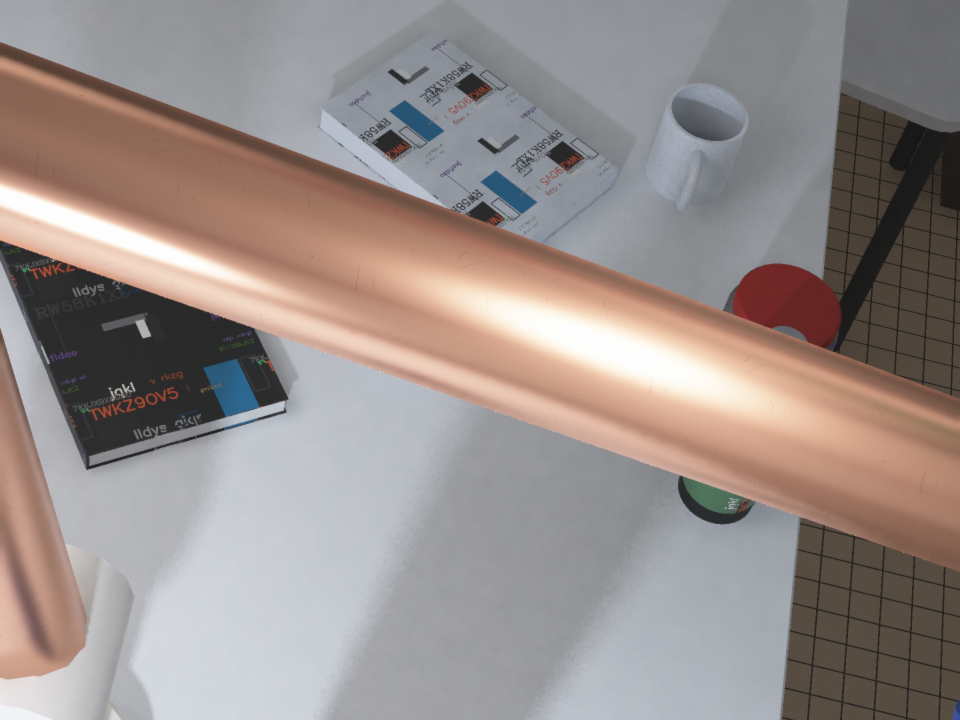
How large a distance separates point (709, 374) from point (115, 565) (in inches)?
25.39

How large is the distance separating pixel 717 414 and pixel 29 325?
758 millimetres

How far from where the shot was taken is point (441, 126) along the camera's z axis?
5.176 feet

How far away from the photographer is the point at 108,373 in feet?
4.55

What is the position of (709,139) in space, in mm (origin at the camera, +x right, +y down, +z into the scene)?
(193, -186, 1626)

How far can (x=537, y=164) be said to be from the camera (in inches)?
61.81

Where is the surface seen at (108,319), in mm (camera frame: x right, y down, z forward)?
(-273, -30, 1416)

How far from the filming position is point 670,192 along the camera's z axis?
5.244ft

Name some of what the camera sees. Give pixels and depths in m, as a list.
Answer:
- book [466, 142]: 1.572 m

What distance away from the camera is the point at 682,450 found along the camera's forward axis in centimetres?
79.5

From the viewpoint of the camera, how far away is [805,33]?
1.76m

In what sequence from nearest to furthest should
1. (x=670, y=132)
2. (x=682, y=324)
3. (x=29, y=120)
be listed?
(x=29, y=120) < (x=682, y=324) < (x=670, y=132)

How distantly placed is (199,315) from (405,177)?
21.8 cm

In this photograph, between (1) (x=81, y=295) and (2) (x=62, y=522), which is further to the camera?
(1) (x=81, y=295)

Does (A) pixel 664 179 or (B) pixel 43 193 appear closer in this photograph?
(B) pixel 43 193

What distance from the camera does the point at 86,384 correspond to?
137.8cm

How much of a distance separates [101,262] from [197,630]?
60.0cm

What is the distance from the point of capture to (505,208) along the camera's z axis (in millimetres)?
1536
